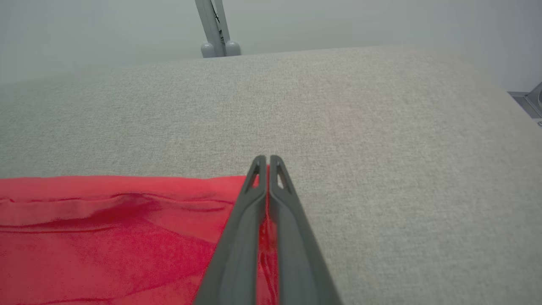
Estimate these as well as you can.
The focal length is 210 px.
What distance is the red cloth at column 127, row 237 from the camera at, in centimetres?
Roughly 15.4 centimetres.
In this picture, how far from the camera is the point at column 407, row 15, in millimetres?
487 millimetres, roughly.
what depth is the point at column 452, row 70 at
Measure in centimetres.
Roughly 25.9 centimetres.
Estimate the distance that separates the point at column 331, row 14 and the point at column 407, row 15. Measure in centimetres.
The distance is about 18.4 centimetres.
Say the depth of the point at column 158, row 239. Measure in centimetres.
Roughly 15.2 centimetres from the viewpoint.
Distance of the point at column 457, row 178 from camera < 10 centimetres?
No.
